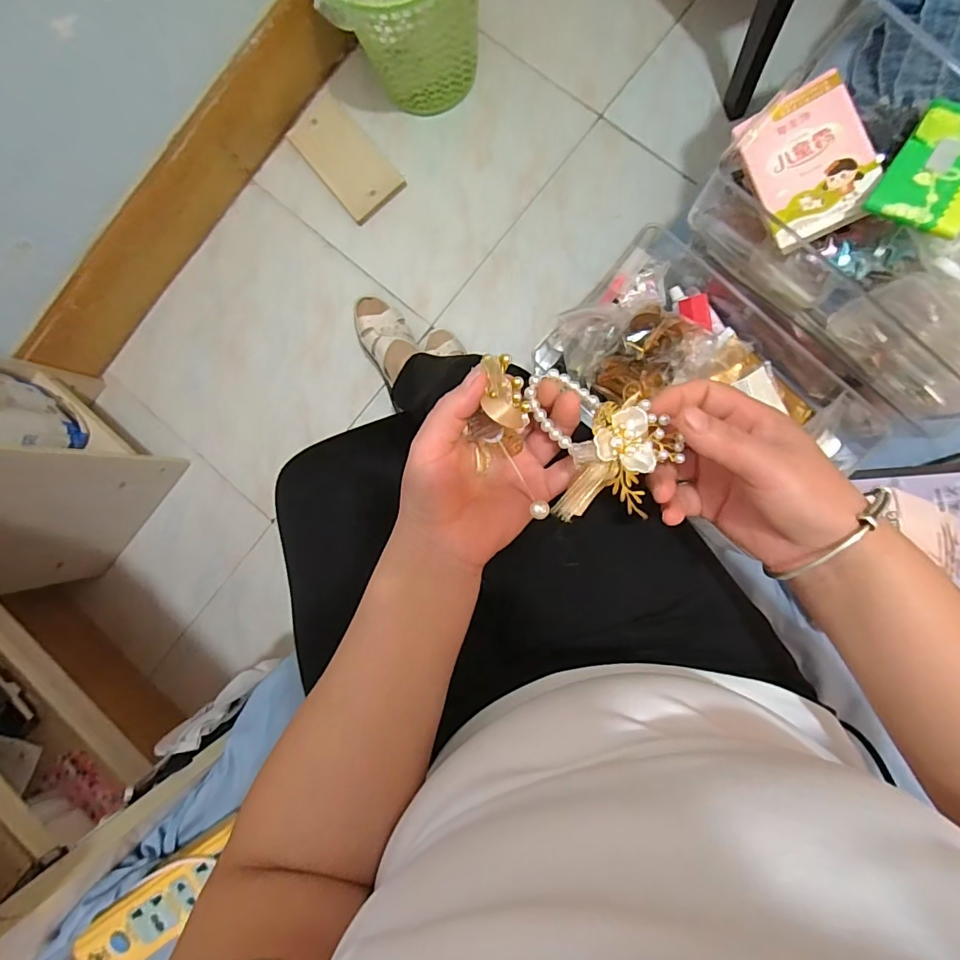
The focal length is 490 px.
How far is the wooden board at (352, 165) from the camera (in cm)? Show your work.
Opposite edges: (304, 111), (384, 205)
Physical size ~ 24.2 cm
Size in the image = sqrt((384 - 304)**2 + (205 - 111)**2) = 123 px
Distance from the camera = focal length * physical size / size in the image = 490 * 24.2 / 123 = 96.4 cm
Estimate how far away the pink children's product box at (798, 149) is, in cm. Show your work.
Opposite edges: (778, 98), (841, 228)
Physical size ~ 10.0 cm
Size in the image = sqrt((841 - 778)**2 + (228 - 98)**2) = 144 px
Distance from the camera = focal length * physical size / size in the image = 490 * 10.0 / 144 = 34.0 cm
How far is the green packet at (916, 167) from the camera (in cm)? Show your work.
Opposite edges: (941, 99), (941, 238)
Physical size ~ 8.6 cm
Size in the image = 238 - 99 = 139 px
Distance from the camera = focal length * physical size / size in the image = 490 * 8.6 / 139 = 30.3 cm
